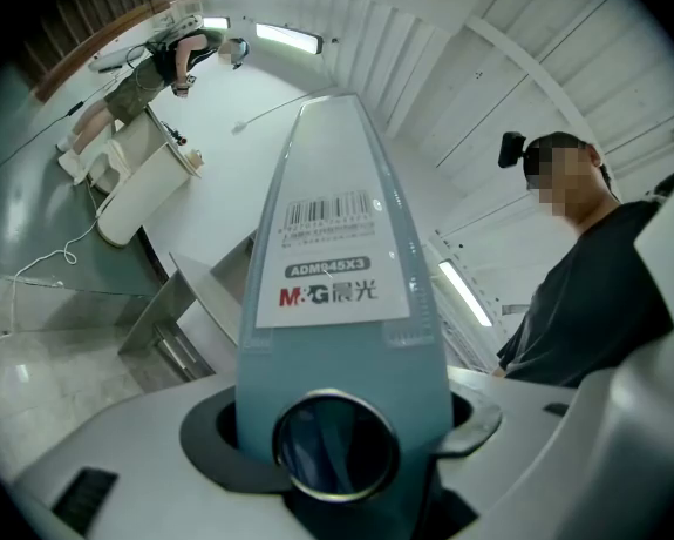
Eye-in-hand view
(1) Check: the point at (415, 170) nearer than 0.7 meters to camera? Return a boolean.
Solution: False
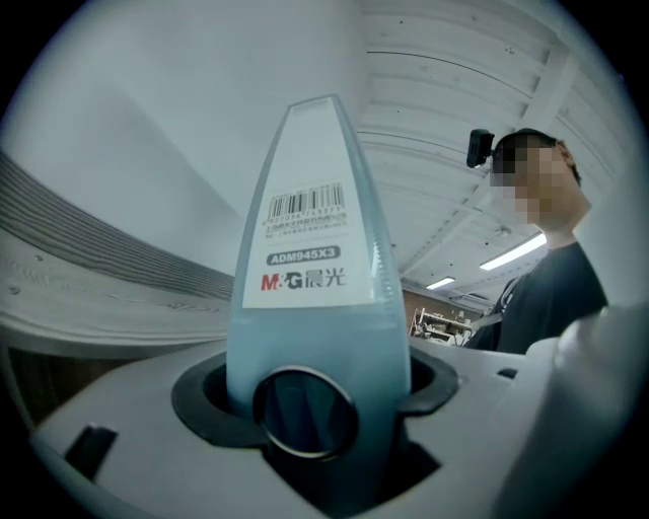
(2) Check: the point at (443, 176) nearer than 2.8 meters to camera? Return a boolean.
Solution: True
